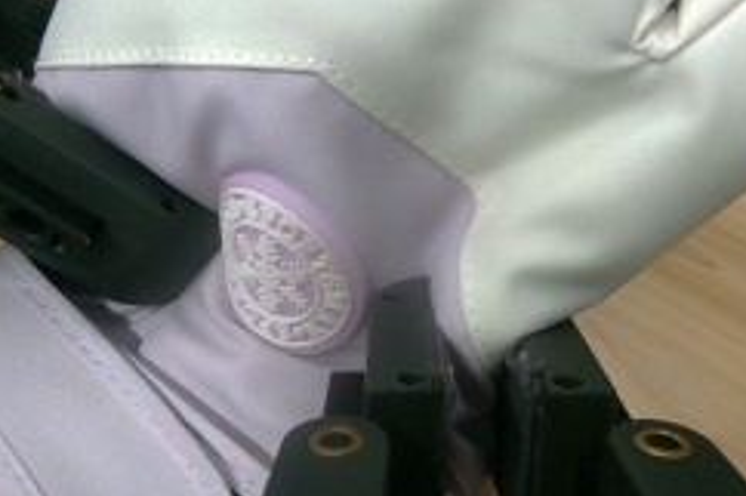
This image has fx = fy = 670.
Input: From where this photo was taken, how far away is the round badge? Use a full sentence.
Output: Judging by eye, the round badge is 3.6 inches from the camera.
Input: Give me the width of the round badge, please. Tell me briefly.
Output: The width of the round badge is 1.0 inches.
